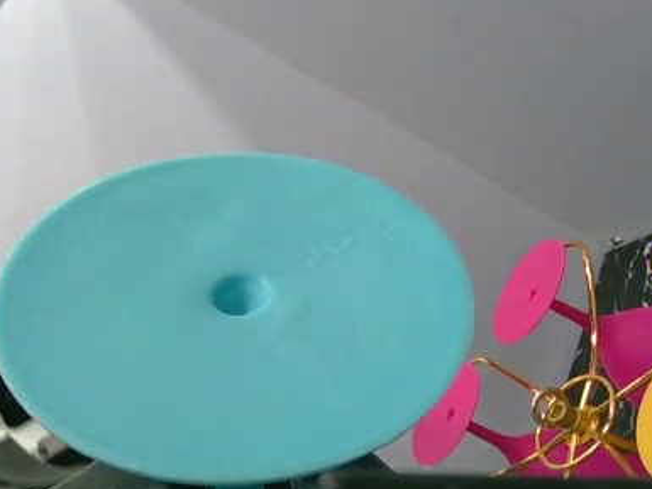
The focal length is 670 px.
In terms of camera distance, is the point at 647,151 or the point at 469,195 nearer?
the point at 647,151

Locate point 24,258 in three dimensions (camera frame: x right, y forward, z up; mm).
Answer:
(-47, 102, -2)

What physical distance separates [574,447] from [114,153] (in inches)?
27.88

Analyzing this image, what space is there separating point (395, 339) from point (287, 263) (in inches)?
0.87

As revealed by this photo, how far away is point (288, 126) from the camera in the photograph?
97.4 centimetres

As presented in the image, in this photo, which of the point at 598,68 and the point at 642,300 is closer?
the point at 598,68

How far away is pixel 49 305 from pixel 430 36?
840 mm

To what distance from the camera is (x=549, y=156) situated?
968 millimetres

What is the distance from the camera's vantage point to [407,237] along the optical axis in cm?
11.2

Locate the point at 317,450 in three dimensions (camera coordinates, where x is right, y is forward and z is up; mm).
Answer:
(-1, 82, -26)

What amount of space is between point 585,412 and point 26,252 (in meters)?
0.327

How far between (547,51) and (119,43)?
557 millimetres

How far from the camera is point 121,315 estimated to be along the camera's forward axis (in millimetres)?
96

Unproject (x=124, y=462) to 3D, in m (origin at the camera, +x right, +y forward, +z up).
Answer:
(-0.025, 0.078, -0.027)

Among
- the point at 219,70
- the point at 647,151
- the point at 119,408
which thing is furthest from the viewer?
the point at 219,70

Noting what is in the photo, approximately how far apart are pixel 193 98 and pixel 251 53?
11.6cm

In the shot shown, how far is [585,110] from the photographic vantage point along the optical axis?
875 mm

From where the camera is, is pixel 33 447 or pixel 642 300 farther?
pixel 642 300

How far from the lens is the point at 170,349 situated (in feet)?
0.304

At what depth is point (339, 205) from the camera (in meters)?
0.117

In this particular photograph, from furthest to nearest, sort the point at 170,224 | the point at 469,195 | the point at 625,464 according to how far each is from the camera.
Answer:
the point at 469,195 > the point at 625,464 > the point at 170,224

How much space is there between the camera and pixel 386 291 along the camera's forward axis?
0.340ft

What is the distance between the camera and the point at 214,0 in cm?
95.8
